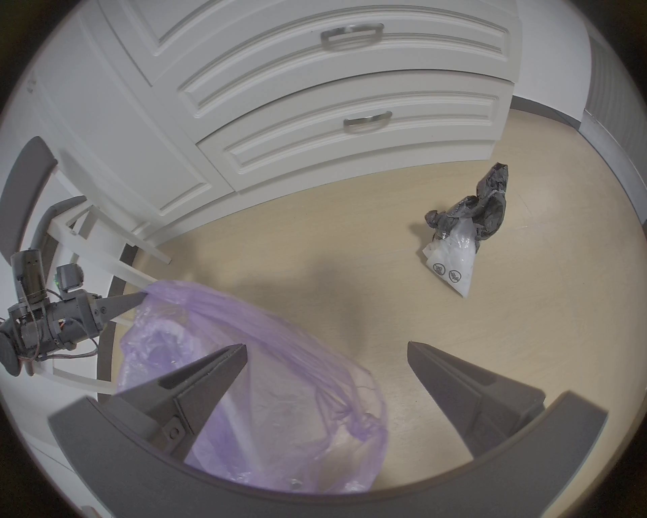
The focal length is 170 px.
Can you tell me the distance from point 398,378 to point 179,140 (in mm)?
683

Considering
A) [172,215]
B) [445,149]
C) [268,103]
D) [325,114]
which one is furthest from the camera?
[172,215]

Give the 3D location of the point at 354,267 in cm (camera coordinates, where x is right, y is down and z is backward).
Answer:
(6.4, 1.7, -35.8)

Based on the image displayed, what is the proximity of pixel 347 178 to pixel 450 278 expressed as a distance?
373 mm

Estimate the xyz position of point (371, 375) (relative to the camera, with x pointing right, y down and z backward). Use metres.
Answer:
(0.081, 0.194, -0.257)

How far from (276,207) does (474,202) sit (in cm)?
48.7

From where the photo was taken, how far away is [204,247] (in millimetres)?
541

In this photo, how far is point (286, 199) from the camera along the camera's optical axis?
1.684 feet

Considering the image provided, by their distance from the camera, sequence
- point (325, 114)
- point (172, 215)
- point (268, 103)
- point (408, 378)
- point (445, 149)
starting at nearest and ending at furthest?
point (408, 378) → point (268, 103) → point (325, 114) → point (445, 149) → point (172, 215)

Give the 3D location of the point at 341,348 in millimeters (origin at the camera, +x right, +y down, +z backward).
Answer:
(32, 160, -294)

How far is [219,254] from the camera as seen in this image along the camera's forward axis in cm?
49.9

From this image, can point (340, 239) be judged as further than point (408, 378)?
Yes

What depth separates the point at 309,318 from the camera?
33.6 cm

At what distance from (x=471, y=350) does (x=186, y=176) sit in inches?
30.54

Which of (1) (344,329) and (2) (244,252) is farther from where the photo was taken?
(2) (244,252)

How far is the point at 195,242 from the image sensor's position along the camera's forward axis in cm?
57.4

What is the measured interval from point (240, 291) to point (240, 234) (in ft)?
0.626

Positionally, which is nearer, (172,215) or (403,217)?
(403,217)

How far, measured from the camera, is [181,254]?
57.3 cm

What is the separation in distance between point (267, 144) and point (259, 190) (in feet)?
0.511

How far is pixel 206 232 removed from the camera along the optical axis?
1.883 feet

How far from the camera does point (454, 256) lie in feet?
0.816

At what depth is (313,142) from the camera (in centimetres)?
36.9
